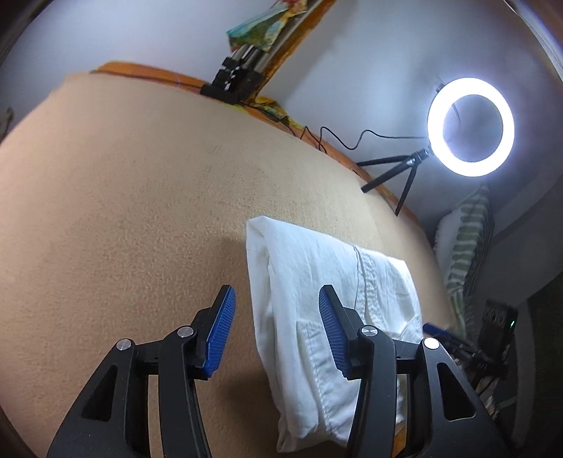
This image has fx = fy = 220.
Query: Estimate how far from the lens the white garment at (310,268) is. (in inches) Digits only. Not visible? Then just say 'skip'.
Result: 6.7
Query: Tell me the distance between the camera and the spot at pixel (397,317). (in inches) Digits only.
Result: 8.8
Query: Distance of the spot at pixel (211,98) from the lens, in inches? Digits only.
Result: 12.2
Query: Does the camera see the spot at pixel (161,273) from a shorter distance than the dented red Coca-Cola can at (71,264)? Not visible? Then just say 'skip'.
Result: skip
